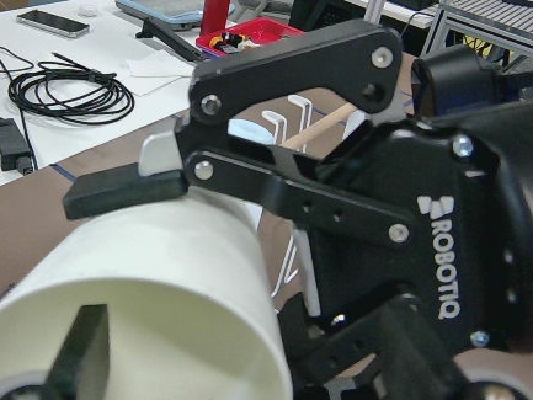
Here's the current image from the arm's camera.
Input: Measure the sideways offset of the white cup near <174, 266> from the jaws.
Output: 2.0 centimeters left
